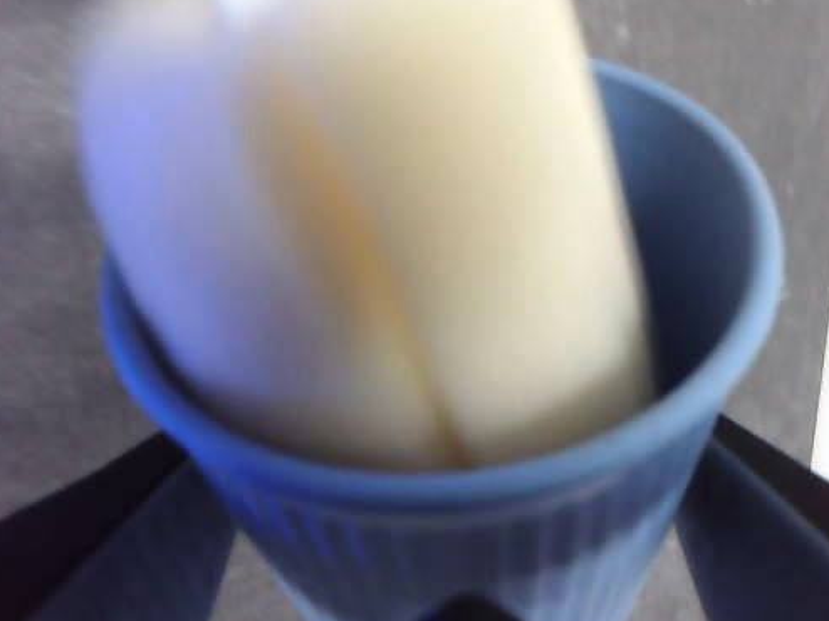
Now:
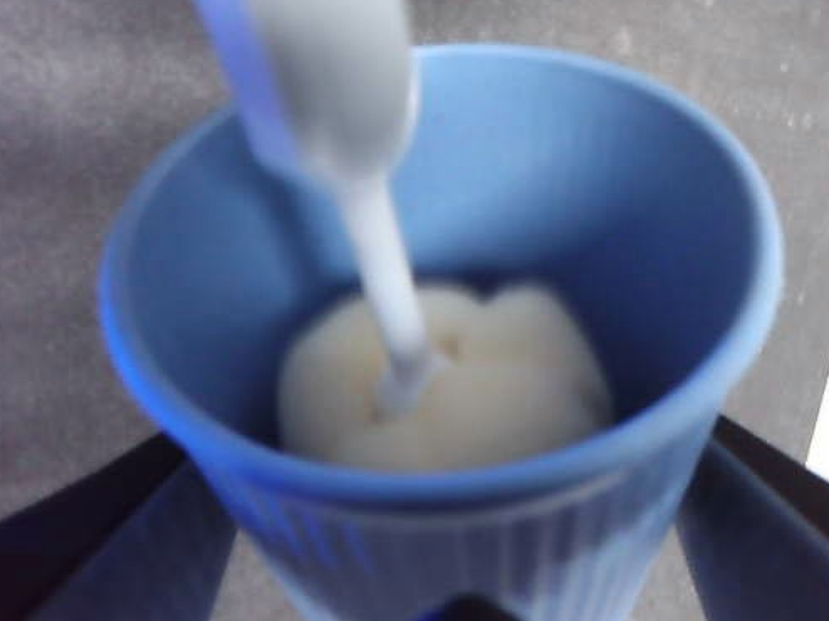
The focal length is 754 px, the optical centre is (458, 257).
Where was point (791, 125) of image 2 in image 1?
out of view
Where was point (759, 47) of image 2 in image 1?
out of view
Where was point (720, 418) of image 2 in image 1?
on the gripper
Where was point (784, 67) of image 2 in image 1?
out of view
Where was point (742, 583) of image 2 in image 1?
on the gripper
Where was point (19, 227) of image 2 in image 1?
out of view
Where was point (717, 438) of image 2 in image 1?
on the gripper
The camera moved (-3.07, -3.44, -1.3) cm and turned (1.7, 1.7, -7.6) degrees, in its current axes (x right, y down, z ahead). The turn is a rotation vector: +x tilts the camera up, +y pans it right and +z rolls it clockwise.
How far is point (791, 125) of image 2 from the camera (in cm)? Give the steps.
Same point in image 1: out of view, so can't triangulate
Estimated depth ≈ 48.2 cm
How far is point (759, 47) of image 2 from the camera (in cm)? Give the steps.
Same point in image 1: out of view, so can't triangulate
Estimated depth ≈ 41.8 cm
